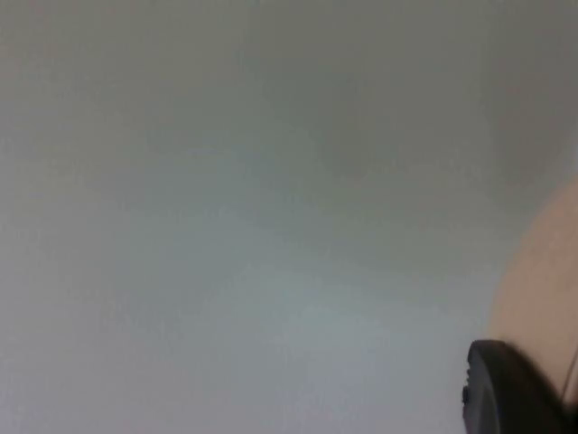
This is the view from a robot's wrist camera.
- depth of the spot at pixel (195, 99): 8.1 inches
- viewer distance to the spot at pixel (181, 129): 8.2 inches
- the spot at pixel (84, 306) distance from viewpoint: 8.5 inches
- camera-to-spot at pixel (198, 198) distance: 8.5 inches
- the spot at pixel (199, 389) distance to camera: 9.2 inches
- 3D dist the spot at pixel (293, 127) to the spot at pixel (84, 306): 4.2 inches
